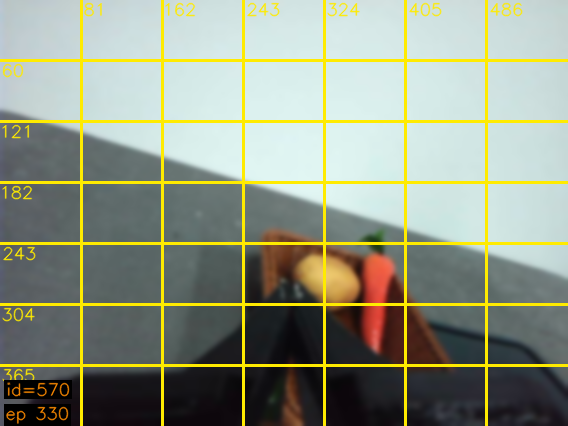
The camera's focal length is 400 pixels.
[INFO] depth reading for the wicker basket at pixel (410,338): 44.4cm
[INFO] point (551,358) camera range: 64.0cm
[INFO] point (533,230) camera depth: 101.0cm
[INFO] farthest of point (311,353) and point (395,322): Point (395,322)
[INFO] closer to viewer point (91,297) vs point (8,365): Point (8,365)
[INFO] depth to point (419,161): 85.8cm
